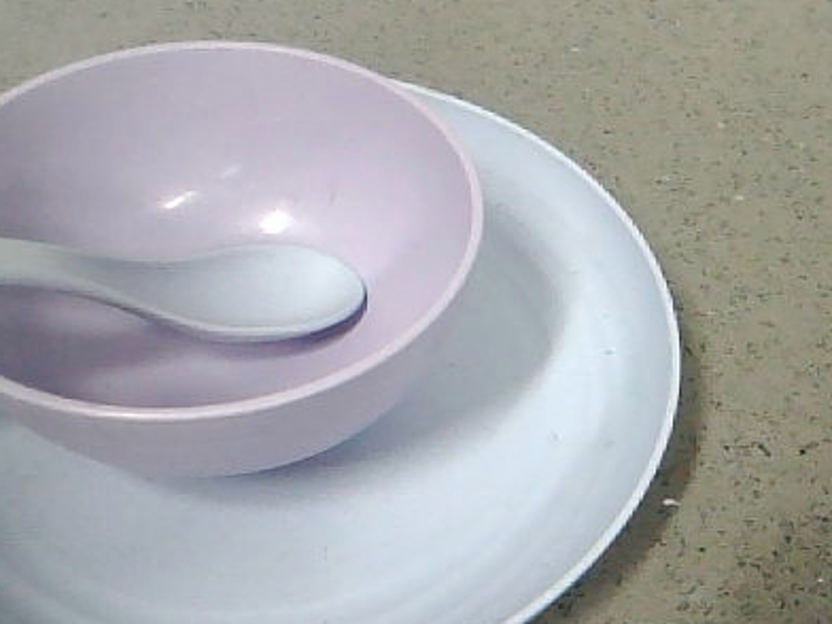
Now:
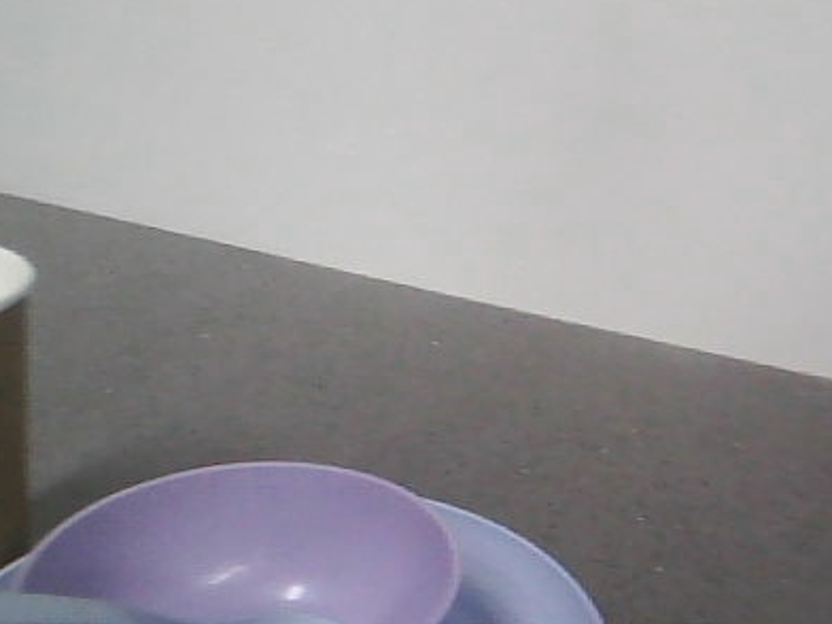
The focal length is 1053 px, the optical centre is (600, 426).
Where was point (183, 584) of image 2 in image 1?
[131, 206]
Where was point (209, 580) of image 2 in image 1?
[164, 201]
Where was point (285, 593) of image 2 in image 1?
[267, 218]
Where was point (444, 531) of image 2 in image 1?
[462, 161]
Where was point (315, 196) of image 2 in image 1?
out of view
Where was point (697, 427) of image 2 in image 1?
out of view
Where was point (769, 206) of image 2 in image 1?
out of view
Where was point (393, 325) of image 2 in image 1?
out of view
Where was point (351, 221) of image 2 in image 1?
out of view
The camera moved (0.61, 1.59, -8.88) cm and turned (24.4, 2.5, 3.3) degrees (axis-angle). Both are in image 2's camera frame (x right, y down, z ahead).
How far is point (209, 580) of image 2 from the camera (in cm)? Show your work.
Match in image 1: (164, 201)
Lens distortion: small
Without the rotation = (164, 201) rotated by (-24.4, -2.5, -3.3) degrees = (106, 684)
Shift in y = 684 - 580 = 104 px
Pixels from centre = 684 - 426 = 258 px
Depth = (focal length * move down - pixels from centre * move ahead) / shift = (1053 * 1.59 - 258 * (-8.88)) / 104 = (1674.27 - (-2291.04)) / 104 = 3965.31 / 104 = 38.1 cm
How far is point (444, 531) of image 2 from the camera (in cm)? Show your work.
Match in image 1: (462, 161)
Lens distortion: small
Without the rotation = (462, 161) rotated by (-24.4, -2.5, -3.3) degrees = (414, 626)
Shift in y = 626 - 531 = 95 px
Pixels from centre = 626 - 426 = 200 px
Depth = (focal length * move down - pixels from centre * move ahead) / shift = (1053 * 1.59 - 200 * (-8.88)) / 95 = (1674.27 - (-1776)) / 95 = 3450.27 / 95 = 36.3 cm
